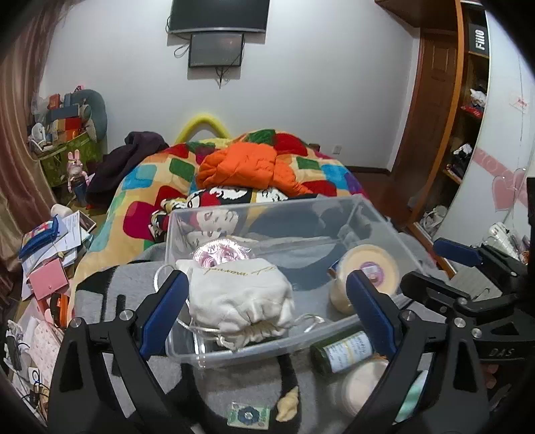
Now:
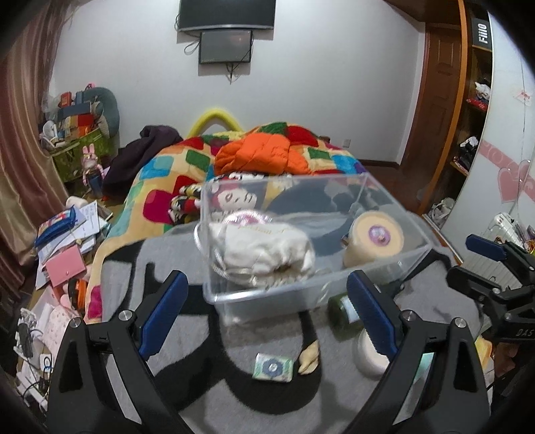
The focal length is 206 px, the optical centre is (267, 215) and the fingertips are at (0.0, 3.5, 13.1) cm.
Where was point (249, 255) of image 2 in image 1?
[215, 312]
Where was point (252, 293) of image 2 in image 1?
[220, 353]
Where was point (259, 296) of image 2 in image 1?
[228, 356]
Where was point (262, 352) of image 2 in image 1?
[237, 399]
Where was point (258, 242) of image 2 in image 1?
[226, 296]
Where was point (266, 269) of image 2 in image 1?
[234, 328]
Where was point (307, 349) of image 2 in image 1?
[285, 396]
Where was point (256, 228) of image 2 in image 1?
[228, 269]
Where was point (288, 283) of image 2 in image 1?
[260, 341]
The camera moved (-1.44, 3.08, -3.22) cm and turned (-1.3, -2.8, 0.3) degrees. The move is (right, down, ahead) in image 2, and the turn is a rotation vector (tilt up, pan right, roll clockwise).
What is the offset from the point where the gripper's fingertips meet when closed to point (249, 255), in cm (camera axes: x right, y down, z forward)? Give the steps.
Match in image 1: (215, 312)
Lens distortion: too large to triangulate
Depth ~ 15.8 cm
Right of the camera = (x - centre x) * depth / focal length = (249 - 267) * 15.8 / 206 = -1.4 cm
Down from the camera = (y - centre y) * depth / focal length = (255 - 215) * 15.8 / 206 = 3.1 cm
Offset = (right, down, depth) - fingertips = (-1.4, 3.1, 15.8) - (0.0, 3.5, 13.1) = (-1.4, -0.4, 2.7) cm
Between the fingers? no
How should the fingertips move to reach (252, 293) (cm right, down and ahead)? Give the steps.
Match in image 1: (220, 353)
Lens distortion: too large to triangulate
Depth ~ 14.4 cm
Right of the camera ~ -1.2 cm
Down from the camera ~ 5.8 cm
Offset = (right, down, depth) - fingertips = (-1.2, 5.8, 14.4) - (0.0, 3.5, 13.1) = (-1.2, 2.3, 1.3) cm
Between the fingers? no
